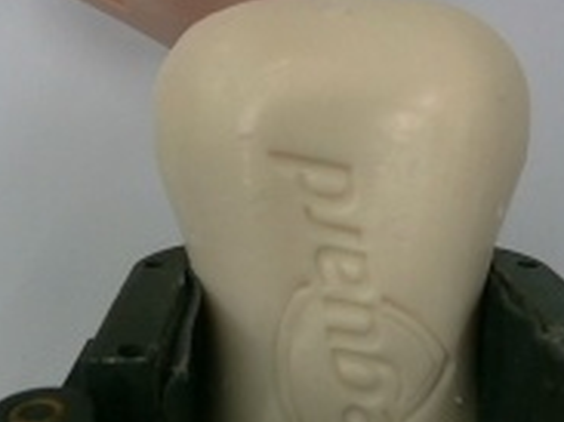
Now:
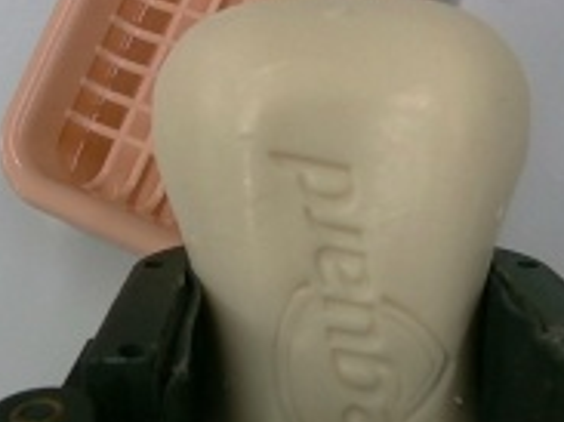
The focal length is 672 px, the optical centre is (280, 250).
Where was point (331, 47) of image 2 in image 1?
moved
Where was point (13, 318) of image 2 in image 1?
out of view
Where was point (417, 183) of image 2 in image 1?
moved
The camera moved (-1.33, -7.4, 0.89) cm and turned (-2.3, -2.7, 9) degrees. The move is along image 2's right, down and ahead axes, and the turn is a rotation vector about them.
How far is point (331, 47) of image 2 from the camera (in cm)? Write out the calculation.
Match in image 1: it moved, so can't triangulate
Estimated depth ≈ 8.0 cm
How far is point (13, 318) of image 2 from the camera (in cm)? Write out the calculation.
Match in image 1: out of view, so can't triangulate
Estimated depth ≈ 20.1 cm
